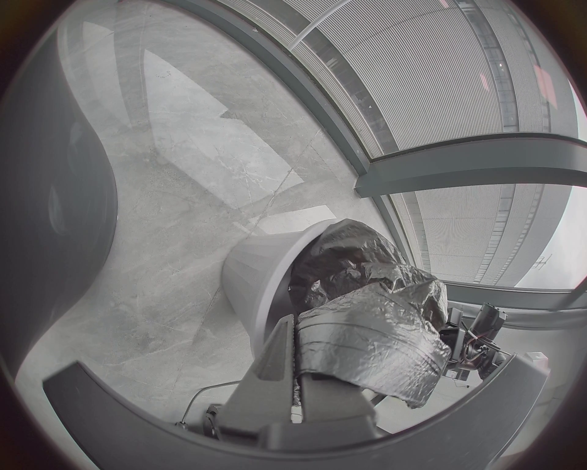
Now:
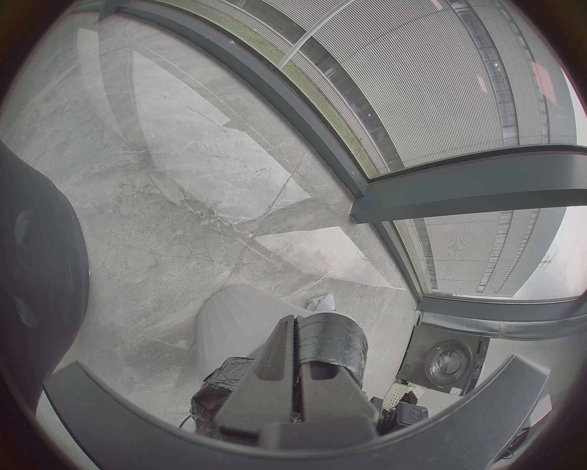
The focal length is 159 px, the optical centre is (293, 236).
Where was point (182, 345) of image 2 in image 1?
[205, 293]
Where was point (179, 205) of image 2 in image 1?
[213, 160]
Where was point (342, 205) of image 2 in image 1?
[347, 179]
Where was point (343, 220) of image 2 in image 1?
[349, 193]
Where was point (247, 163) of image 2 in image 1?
[270, 133]
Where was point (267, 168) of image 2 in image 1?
[287, 139]
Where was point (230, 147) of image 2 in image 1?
[256, 118]
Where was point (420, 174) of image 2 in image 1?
[417, 154]
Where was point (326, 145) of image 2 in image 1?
[335, 125]
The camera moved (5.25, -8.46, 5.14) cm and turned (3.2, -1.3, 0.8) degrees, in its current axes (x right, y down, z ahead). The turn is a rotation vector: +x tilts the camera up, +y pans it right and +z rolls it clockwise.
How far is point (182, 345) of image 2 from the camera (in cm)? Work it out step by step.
Match in image 1: (205, 293)
Lens distortion: too large to triangulate
Depth by eye ≈ 24.4 cm
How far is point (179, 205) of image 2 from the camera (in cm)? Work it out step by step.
Match in image 1: (213, 160)
Lens distortion: too large to triangulate
Depth by eye ≈ 26.3 cm
